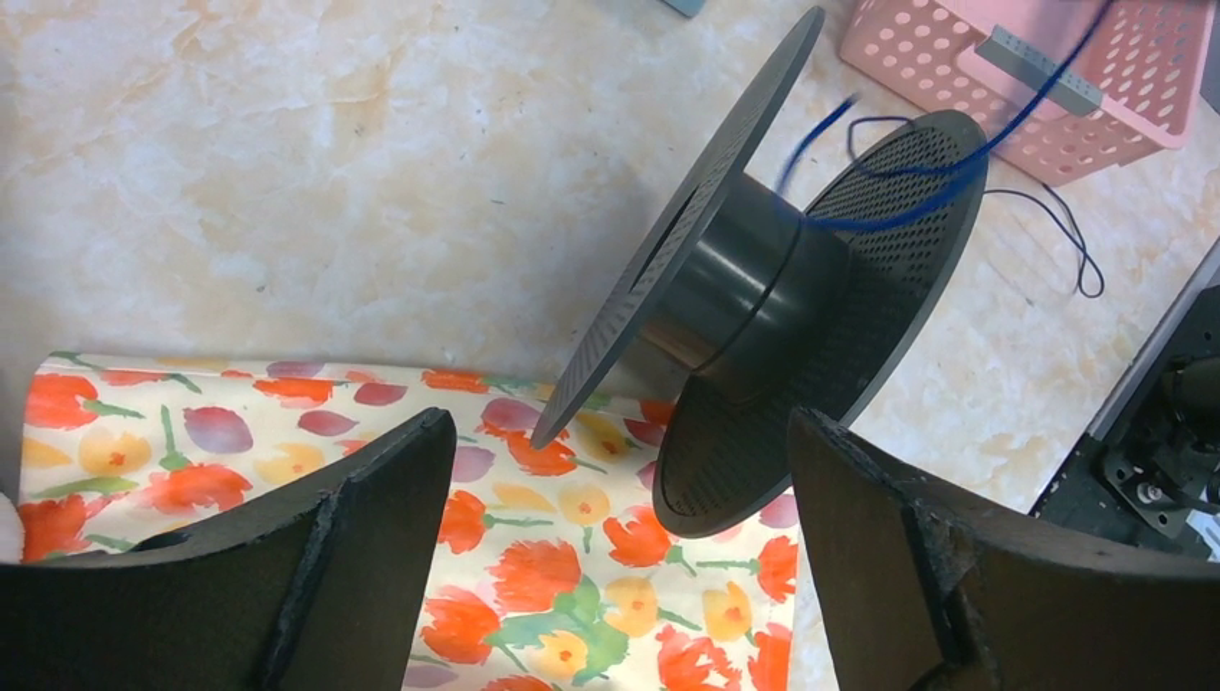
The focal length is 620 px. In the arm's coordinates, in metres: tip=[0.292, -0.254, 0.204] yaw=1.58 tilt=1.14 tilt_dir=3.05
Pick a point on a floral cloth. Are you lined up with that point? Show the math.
Floral cloth: pixel (577, 601)
Where the gripper would land if it went straight down: (545, 471)
Offset right in the image ≈ 0.016 m
Offset up in the image ≈ -0.061 m
Image right, in the arm's axes = (cos(yaw), sin(yaw)) = (cos(1.58), sin(1.58)) = (-0.009, 1.000)
Image up, in the arm's axes = (-sin(yaw), cos(yaw)) = (-1.000, -0.009)
Move = offset right · image right + offset up · image up = 0.016 · (-0.009, 1.000) + (-0.061) · (-1.000, -0.009) = (0.061, 0.017) m
Target = tip + move = (0.292, -0.254) + (0.061, 0.017) = (0.353, -0.237) m
Length of the move = √(0.061² + 0.017²) = 0.063 m
Lined up (within 0.02 m)? 0.063 ≥ 0.02, so no
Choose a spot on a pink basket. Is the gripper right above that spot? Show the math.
Pink basket: pixel (912, 39)
Where the gripper would land if it went straight down: (545, 471)
Offset right in the image ≈ 0.214 m
Offset up in the image ≈ 0.264 m
Image right, in the arm's axes = (cos(yaw), sin(yaw)) = (cos(1.58), sin(1.58)) = (-0.009, 1.000)
Image up, in the arm's axes = (-sin(yaw), cos(yaw)) = (-1.000, -0.009)
Move = offset right · image right + offset up · image up = 0.214 · (-0.009, 1.000) + 0.264 · (-1.000, -0.009) = (-0.266, 0.212) m
Target = tip + move = (0.292, -0.254) + (-0.266, 0.212) = (0.026, -0.042) m
Length of the move = √((-0.266)² + 0.212²) = 0.340 m
Lined up (within 0.02 m)? 0.340 ≥ 0.02, so no
